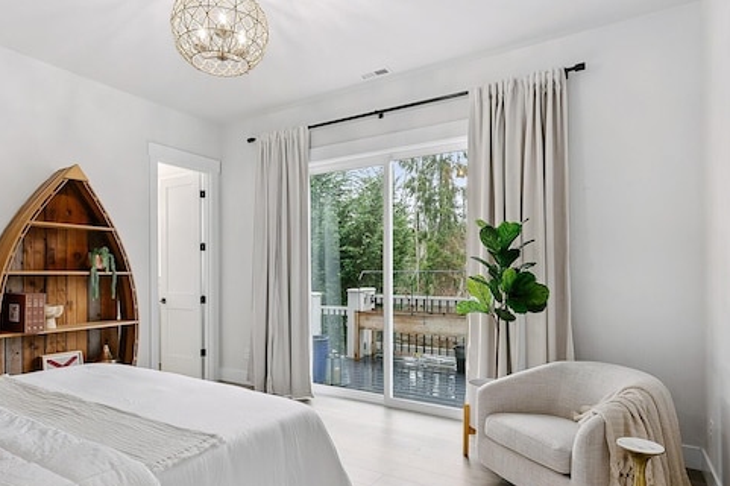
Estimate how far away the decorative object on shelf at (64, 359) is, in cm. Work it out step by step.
Edge pixels: (41, 363), (83, 356)
Real span: about 33.6 cm
Span in pixels = sqrt((83 - 41)^2 + (363 - 356)^2) = 43 px
Focal length: about 470 px
Distance = focal length * real span / span in pixels = 470 * 33.6 / 43 = 367.3 cm
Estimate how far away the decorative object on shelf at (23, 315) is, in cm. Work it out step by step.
Edge pixels: (0, 313), (45, 313)
Real span: about 32.2 cm
Span in pixels = 45 - 0 = 45 px
Distance = focal length * real span / span in pixels = 470 * 32.2 / 45 = 336.3 cm
